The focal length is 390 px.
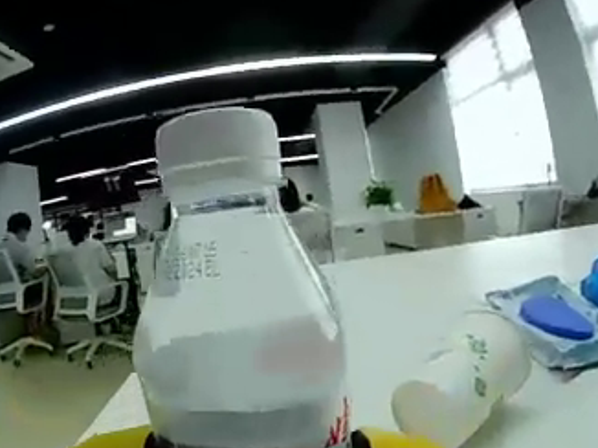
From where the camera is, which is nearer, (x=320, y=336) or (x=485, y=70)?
(x=320, y=336)

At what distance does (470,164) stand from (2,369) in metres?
5.705

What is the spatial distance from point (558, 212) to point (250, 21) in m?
3.608

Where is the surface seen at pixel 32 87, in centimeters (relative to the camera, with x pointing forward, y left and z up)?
(372.9, 322.3, 176.4)

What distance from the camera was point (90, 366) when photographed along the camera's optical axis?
2.695m

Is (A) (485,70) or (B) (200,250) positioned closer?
(B) (200,250)

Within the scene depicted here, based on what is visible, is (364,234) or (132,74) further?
(132,74)

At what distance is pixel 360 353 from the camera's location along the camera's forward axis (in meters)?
0.402

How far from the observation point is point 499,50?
365.5 centimetres

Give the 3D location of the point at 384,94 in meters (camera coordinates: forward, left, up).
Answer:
(5.984, -1.408, 2.111)

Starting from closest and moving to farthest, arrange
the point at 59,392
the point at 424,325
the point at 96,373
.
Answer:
the point at 424,325, the point at 59,392, the point at 96,373

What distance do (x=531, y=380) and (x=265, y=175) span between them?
0.301 m

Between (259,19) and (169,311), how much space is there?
4.440m

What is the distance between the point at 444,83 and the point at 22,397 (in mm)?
5854

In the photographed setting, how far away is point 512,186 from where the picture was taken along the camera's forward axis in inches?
153.22

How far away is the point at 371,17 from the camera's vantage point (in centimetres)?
409.1

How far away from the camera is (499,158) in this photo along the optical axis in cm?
405.1

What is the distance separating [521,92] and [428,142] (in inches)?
81.73

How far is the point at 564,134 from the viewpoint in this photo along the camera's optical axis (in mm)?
2925

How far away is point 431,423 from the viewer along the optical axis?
0.644 ft

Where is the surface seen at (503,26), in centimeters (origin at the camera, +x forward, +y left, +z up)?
(346.1, -230.1, 220.6)

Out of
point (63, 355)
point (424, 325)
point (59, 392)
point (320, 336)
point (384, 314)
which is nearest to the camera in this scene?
point (320, 336)

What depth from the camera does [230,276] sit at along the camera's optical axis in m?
0.088
